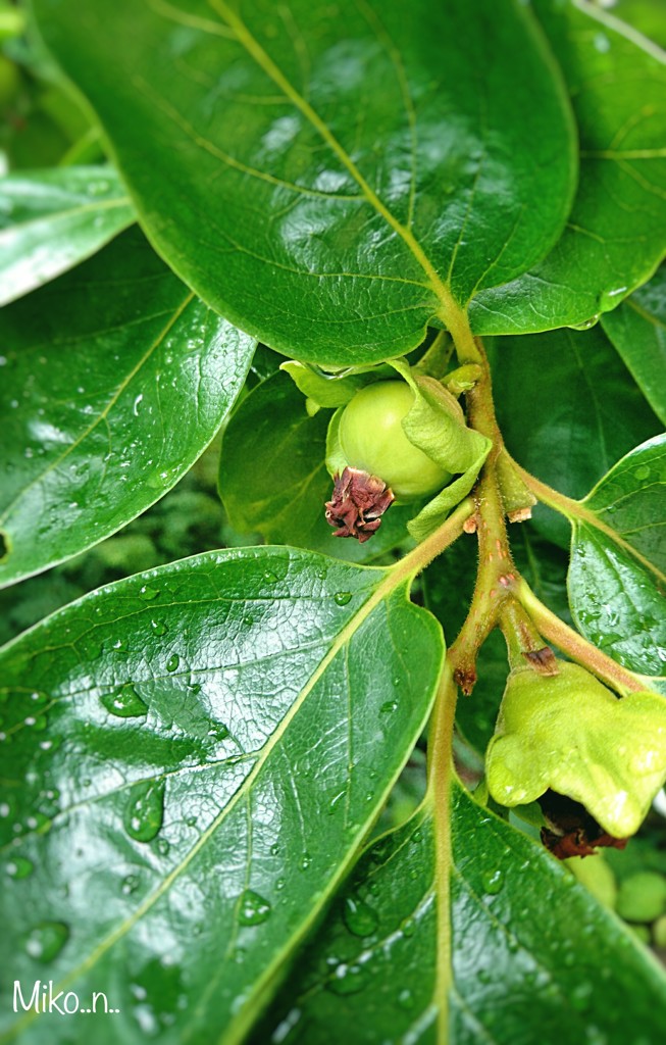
The breadth of the green persimmon fruit located at (388, 441) is about 19 mm.
The real-world length of the green sepal located at (441, 445) comes to approximately 22 mm.
A ruler laid along the dried brown flower remnant located at (572, 829) would read about 14 mm.
In camera coordinates, the green persimmon fruit located at (388, 441) has a depth of 181 mm.
